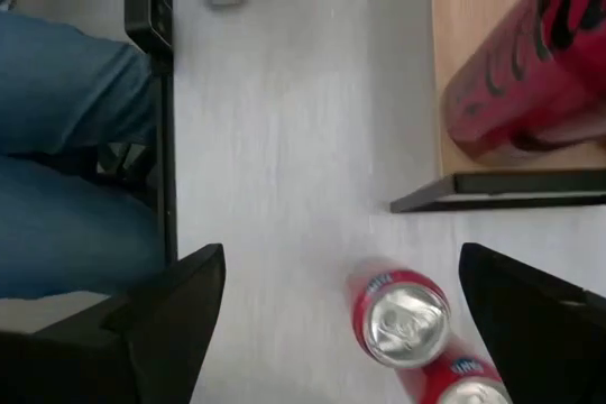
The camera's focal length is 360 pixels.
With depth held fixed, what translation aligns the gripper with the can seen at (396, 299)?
Shift 4.4cm to the right and 8.4cm down.
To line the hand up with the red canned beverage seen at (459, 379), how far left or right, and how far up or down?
8.0cm to the right and 12.3cm down, roughly.
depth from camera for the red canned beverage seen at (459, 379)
22.0cm or so.
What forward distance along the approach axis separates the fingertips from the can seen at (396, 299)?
About 10.0cm.
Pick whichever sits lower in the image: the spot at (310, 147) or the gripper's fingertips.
The gripper's fingertips are lower in the image.
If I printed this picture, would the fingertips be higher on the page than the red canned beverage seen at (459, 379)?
Yes.
